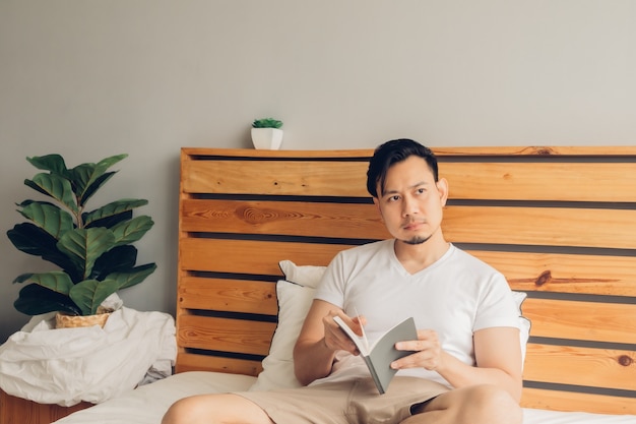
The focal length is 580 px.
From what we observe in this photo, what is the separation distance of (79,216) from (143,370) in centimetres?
66

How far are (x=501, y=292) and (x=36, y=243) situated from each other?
1.74 meters

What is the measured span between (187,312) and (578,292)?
145 centimetres

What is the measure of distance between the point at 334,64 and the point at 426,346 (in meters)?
1.26

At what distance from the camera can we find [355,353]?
1.37m

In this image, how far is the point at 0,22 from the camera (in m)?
2.73

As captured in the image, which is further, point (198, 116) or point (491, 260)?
point (198, 116)

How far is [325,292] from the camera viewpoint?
1.75m

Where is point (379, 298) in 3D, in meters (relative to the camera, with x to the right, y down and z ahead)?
(0.17, 0.25, 1.65)

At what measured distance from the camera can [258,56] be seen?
91.4 inches

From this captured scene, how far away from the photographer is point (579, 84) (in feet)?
6.33

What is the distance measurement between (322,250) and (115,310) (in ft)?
2.84

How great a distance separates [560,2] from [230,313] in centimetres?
166

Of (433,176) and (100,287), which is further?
(100,287)

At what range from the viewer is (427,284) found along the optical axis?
1630mm

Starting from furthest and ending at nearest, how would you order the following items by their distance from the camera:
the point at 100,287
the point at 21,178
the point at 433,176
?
1. the point at 21,178
2. the point at 100,287
3. the point at 433,176

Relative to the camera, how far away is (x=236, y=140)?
2.37 m

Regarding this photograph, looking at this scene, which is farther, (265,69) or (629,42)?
(265,69)

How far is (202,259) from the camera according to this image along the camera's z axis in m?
2.28

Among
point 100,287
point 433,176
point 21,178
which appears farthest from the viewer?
point 21,178

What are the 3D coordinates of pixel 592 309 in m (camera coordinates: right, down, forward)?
(0.87, 0.31, 1.84)

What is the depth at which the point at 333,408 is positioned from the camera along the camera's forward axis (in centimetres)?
143

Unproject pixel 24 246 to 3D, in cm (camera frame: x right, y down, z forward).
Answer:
(-114, 13, 226)
